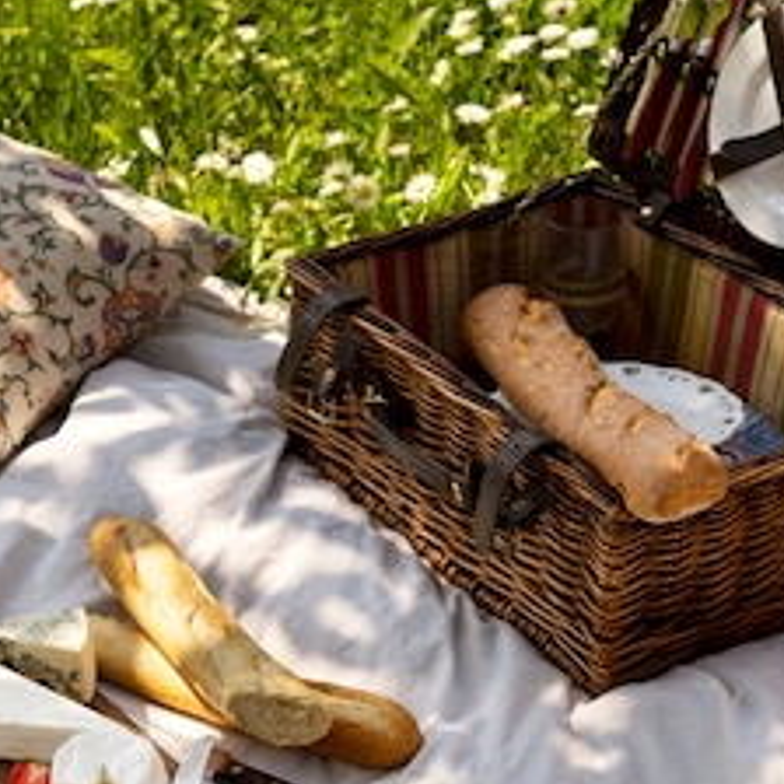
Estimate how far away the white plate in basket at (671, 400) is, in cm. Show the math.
Edges: (608, 362), (726, 441)
Physical size ≈ 19.9 cm
Size in pixels = √((726 - 608)² + (441 - 362)²) = 142 px
Focal length ≈ 2600 px
Depth = focal length · physical size / size in pixels = 2600 · 19.9 / 142 = 364.4 cm
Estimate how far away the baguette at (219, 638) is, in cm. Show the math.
Edges: (93, 524), (312, 746)
Physical size ≈ 39.8 cm
Size in pixels = √((312 - 93)² + (746 - 524)²) = 312 px
Depth = focal length · physical size / size in pixels = 2600 · 39.8 / 312 = 331.7 cm
